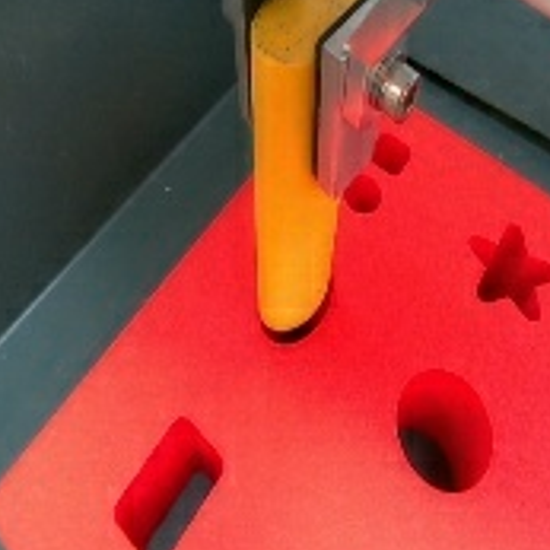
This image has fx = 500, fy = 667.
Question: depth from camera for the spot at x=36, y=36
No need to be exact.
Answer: I'd estimate 23 cm.

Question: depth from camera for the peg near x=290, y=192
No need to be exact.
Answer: I'd estimate 14 cm.

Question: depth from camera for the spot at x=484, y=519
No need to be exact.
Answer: I'd estimate 17 cm.

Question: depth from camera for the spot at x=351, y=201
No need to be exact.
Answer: I'd estimate 24 cm.

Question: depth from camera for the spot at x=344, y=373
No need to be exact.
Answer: I'd estimate 20 cm.

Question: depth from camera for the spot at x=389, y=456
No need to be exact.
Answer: I'd estimate 18 cm.

